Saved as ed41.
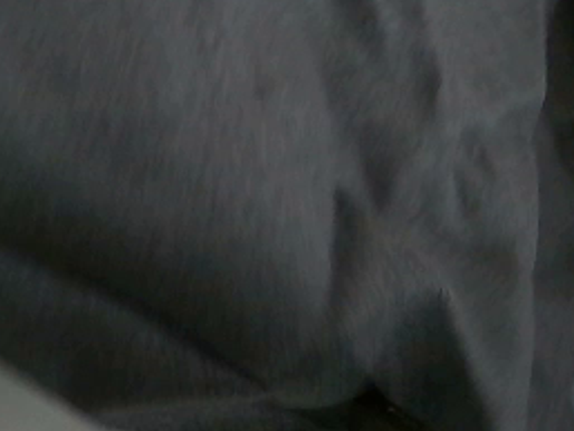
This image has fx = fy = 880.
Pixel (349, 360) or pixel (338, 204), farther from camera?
pixel (338, 204)
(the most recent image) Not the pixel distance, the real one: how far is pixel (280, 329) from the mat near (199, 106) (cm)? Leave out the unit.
4.4
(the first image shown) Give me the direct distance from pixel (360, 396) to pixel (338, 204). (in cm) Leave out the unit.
5.0
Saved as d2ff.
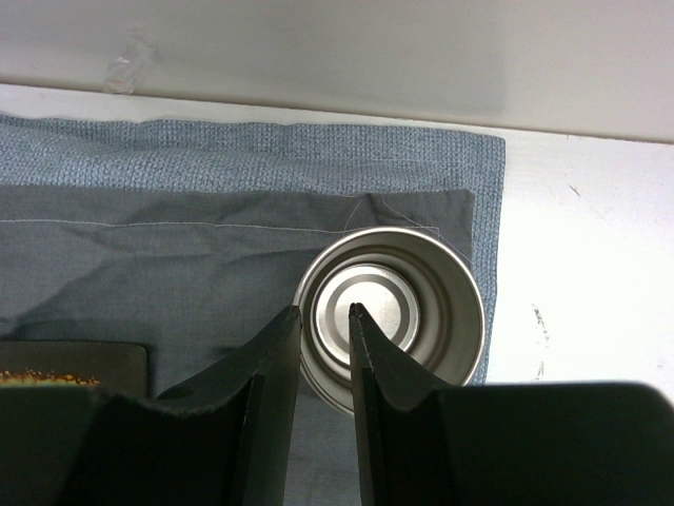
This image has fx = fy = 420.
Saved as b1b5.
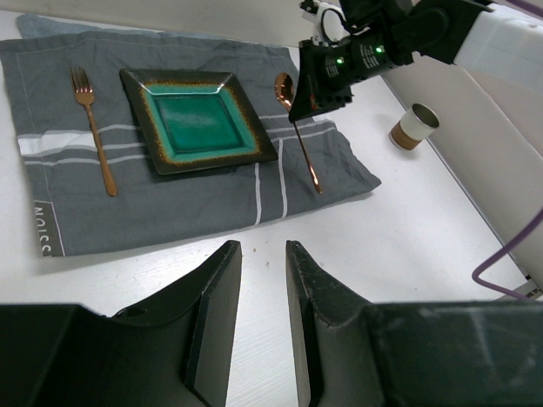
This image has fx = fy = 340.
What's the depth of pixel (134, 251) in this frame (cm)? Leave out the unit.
41.5
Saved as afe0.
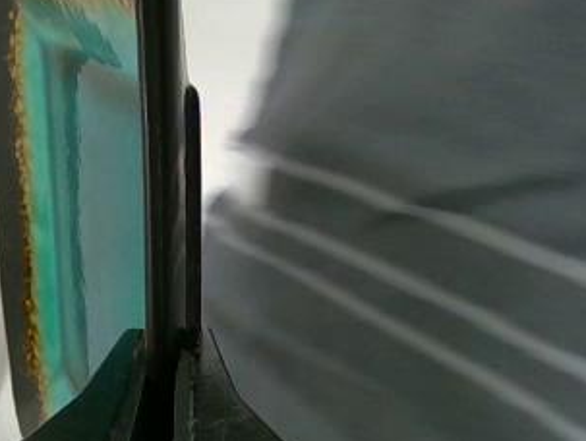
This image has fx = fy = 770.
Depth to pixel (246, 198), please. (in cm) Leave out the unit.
43.9
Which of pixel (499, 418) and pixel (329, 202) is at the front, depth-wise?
pixel (499, 418)
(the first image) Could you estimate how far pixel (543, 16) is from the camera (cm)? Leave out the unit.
29.8
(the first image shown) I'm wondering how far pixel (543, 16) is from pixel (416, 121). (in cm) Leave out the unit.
10.4
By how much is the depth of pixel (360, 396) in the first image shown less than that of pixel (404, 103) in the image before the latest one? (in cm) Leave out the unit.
79.1
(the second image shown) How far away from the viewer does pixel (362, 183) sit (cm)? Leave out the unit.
23.0
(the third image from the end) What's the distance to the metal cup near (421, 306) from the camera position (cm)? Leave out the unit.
19.4
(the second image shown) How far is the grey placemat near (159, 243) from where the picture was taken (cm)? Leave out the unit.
22.0
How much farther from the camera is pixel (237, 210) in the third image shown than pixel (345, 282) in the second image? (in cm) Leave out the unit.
29.5
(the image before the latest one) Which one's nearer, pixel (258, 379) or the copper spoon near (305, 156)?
pixel (258, 379)
